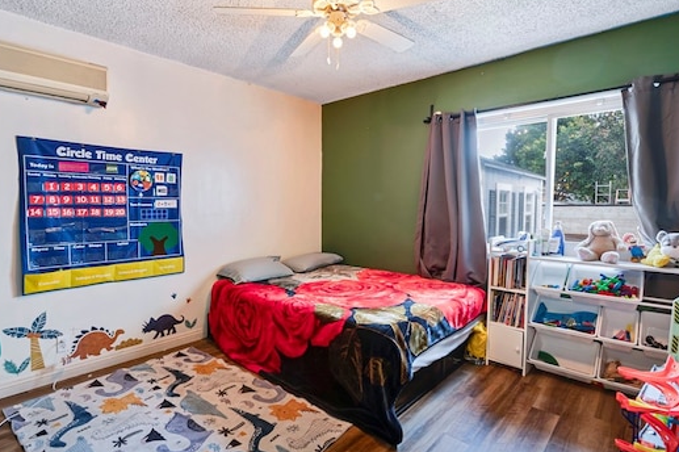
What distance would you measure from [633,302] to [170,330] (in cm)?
349

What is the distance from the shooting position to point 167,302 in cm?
299

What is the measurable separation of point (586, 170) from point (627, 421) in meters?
1.71

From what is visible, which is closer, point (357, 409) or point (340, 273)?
point (357, 409)

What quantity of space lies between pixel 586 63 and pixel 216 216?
3.30 m

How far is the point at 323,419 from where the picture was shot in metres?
2.06

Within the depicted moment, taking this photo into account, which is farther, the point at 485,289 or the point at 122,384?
the point at 485,289

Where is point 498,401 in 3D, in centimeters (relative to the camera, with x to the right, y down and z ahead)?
(103, 113, 228)

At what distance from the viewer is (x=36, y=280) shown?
7.58ft

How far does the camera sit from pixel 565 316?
8.60 ft

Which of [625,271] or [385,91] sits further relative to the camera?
[385,91]

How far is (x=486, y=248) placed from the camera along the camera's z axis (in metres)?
2.95

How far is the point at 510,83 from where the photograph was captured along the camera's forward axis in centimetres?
282

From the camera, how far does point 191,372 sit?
8.49 ft

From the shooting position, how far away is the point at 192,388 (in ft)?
7.78

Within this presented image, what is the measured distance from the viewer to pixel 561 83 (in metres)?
2.59

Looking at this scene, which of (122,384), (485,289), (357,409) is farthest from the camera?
(485,289)

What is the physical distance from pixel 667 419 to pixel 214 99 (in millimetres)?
3731

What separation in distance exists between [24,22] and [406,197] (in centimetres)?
326

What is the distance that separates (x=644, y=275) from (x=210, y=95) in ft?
12.0

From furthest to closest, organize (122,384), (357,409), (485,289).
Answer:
(485,289)
(122,384)
(357,409)

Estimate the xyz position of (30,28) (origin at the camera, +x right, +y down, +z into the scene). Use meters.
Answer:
(-2.07, -1.33, 2.21)

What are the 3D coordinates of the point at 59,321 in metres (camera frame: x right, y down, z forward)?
(-1.99, 0.67, 2.45)
